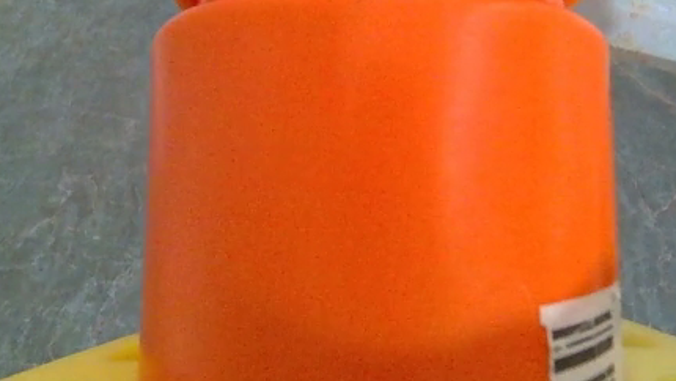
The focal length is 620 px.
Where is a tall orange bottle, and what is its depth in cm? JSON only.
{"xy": [382, 192], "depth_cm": 4.8}
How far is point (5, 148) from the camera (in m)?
0.40
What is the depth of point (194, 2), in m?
0.07
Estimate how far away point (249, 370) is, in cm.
4.8
